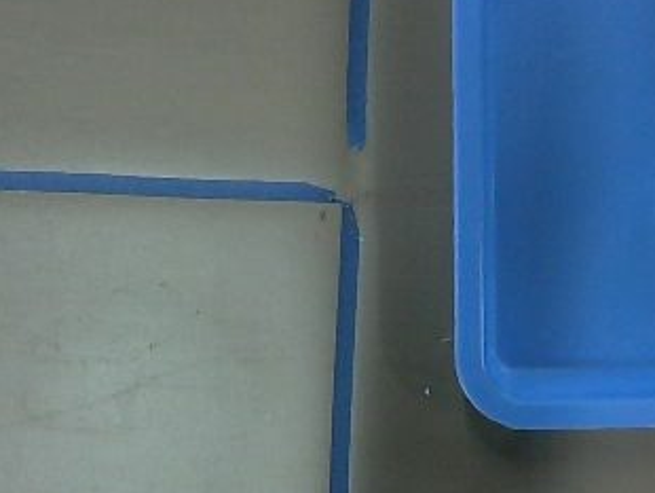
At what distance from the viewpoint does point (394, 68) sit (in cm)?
50.6

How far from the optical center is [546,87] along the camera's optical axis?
1.656ft

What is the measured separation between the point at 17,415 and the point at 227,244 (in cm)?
14.4

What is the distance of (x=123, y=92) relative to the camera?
1.663 ft

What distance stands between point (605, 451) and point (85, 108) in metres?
0.327

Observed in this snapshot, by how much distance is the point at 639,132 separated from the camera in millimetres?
507

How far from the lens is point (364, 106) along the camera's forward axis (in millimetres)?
507

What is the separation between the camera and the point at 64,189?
51.0cm

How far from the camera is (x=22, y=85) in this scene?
1.662 ft

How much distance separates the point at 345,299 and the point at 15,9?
22.4cm

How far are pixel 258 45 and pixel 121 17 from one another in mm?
71

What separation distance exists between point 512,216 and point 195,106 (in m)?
0.174

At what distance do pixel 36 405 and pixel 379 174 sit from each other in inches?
8.57

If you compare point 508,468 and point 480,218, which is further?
point 508,468

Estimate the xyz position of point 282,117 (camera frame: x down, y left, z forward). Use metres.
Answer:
(-0.066, 0.023, 0.508)

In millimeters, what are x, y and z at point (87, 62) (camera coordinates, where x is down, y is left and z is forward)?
(-94, 123, 506)

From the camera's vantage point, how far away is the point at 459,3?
472 mm

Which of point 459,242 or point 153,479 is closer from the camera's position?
point 459,242

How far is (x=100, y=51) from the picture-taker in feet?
1.657

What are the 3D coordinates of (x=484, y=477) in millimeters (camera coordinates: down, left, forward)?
(124, -84, 521)
